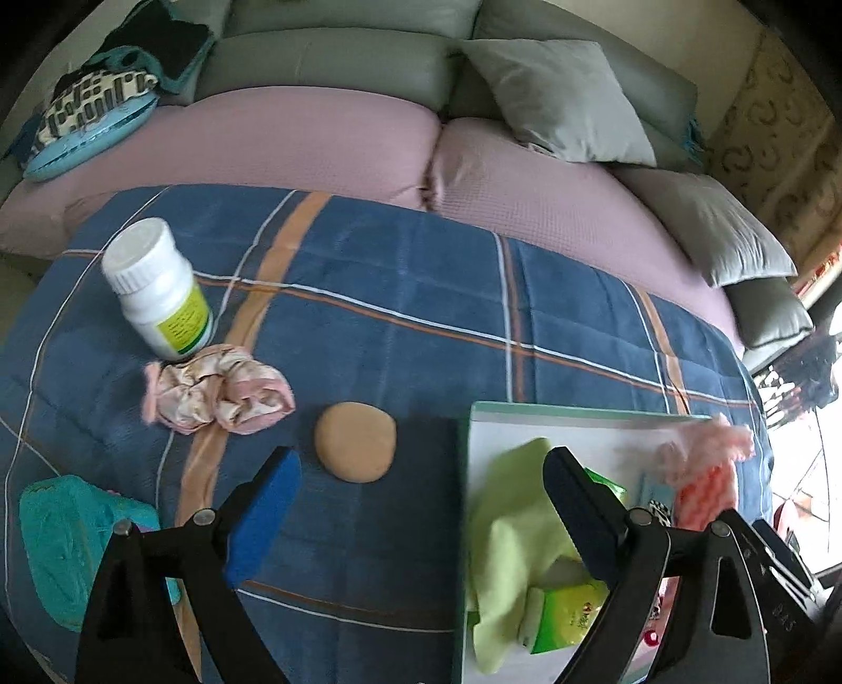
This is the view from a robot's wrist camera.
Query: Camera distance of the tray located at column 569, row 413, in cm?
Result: Approximately 21.2 cm.
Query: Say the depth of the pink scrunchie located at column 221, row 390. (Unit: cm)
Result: Approximately 17.0 cm.
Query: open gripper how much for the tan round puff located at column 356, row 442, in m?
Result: Approximately 0.050 m.
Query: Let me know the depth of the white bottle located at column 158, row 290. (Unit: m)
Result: Approximately 0.143 m.
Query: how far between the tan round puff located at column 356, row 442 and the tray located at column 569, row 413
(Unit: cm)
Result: Approximately 14.7 cm.
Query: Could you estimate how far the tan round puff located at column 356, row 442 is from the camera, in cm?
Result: Approximately 18.4 cm.
